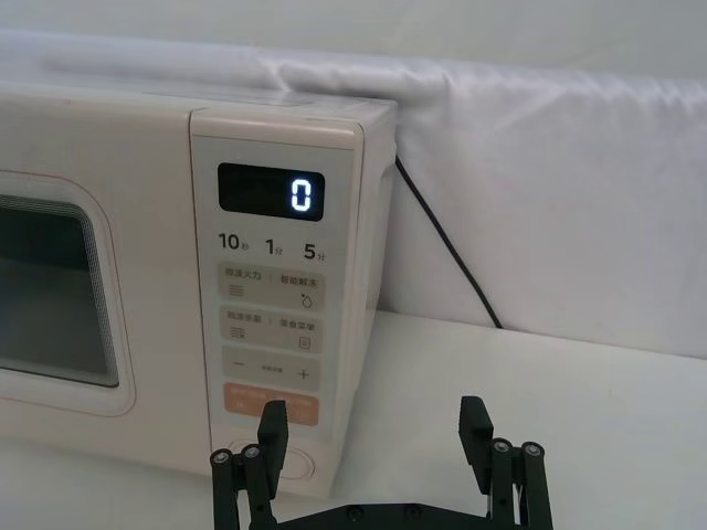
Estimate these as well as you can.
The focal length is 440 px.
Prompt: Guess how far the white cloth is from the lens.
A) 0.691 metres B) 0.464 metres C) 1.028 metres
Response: B

